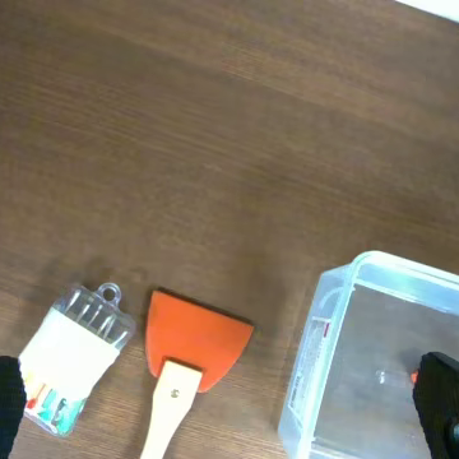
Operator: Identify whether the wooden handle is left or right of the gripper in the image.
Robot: Left.
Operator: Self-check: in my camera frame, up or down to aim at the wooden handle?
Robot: Down.
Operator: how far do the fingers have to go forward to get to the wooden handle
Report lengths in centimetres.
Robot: 19.0 centimetres.
